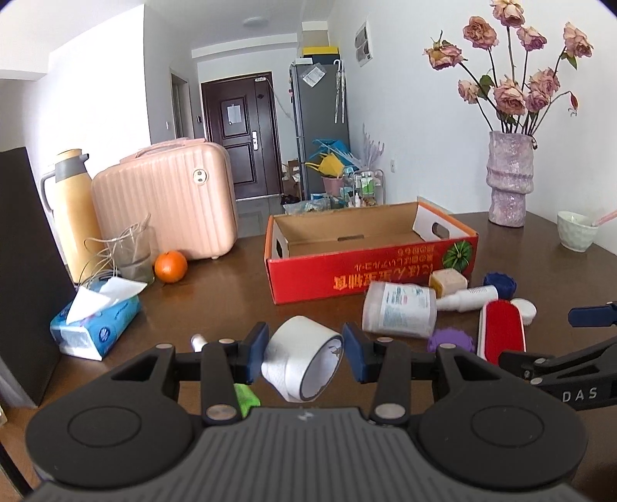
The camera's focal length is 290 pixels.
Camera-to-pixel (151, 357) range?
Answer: 0.083 meters
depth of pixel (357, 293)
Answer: 0.416 meters
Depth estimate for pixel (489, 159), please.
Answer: 0.610 meters
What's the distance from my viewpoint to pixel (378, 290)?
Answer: 0.336 meters
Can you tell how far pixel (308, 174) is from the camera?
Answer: 3.100 meters
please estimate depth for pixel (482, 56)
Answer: 0.755 meters
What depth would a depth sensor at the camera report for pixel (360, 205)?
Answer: 2.152 meters
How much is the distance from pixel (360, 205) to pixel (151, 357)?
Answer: 2.162 meters
